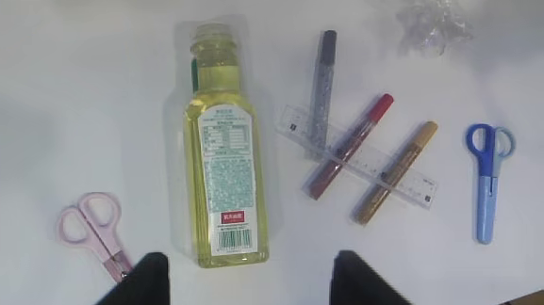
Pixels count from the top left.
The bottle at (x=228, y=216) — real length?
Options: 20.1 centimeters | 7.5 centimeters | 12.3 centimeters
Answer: 20.1 centimeters
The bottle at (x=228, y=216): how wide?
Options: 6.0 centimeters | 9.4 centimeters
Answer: 6.0 centimeters
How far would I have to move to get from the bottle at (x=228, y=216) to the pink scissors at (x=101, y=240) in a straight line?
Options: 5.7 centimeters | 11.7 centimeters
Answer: 11.7 centimeters
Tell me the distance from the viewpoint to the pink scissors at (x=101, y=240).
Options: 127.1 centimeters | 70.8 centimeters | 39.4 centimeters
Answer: 39.4 centimeters
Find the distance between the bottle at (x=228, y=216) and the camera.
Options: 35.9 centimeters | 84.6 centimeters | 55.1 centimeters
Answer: 35.9 centimeters
